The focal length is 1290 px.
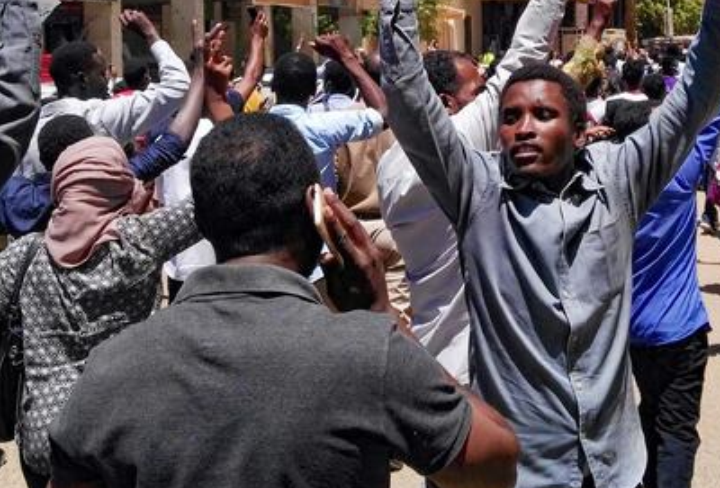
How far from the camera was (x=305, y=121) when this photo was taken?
16.8 ft

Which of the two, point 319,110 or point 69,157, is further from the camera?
point 319,110

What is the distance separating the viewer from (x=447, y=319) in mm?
4519

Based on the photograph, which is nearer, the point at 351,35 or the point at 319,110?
the point at 319,110

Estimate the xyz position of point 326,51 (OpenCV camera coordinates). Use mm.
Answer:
(-113, -652, 4318)

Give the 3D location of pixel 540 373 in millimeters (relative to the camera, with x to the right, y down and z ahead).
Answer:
(442, 315, 3174)

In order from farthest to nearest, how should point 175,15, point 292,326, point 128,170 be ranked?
point 175,15 → point 128,170 → point 292,326

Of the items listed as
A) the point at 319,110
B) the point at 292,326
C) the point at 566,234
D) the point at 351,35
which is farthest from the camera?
the point at 351,35

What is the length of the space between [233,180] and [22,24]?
0.79 metres

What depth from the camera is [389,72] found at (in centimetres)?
308

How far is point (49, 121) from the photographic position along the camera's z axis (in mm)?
4874

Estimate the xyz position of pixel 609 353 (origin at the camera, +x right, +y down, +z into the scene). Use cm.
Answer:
(62, 27, 322)

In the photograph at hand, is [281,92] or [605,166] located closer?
[605,166]

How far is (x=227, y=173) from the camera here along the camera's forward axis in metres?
2.13

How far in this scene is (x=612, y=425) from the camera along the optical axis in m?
3.22

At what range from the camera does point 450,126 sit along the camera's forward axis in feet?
10.5

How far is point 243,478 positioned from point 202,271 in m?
0.35

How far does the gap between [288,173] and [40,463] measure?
5.86 feet

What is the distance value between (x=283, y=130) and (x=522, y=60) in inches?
79.1

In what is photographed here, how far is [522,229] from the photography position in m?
3.22

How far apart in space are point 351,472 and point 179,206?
1.74 meters

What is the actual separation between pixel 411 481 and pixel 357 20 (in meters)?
31.6

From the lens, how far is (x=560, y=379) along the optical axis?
3159 millimetres
